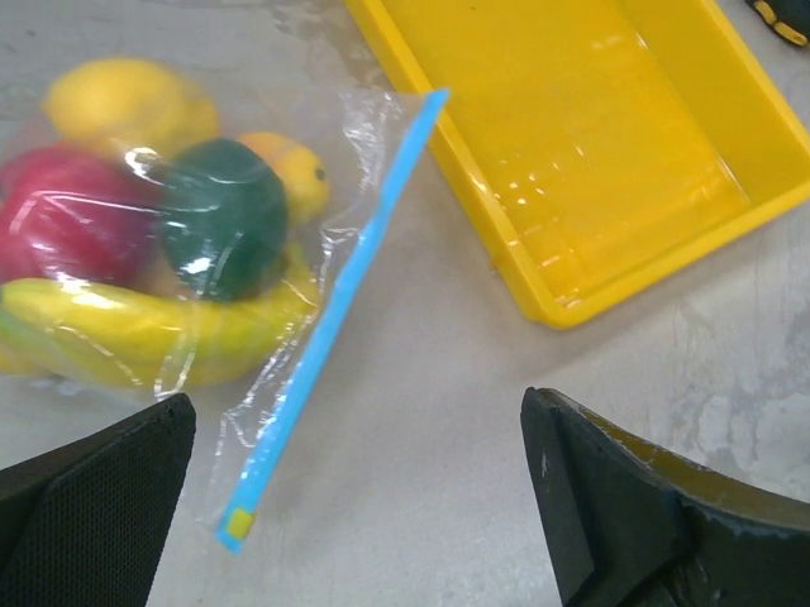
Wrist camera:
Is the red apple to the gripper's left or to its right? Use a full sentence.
In the photo, the red apple is found to the left of the gripper.
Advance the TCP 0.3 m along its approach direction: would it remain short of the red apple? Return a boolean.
false
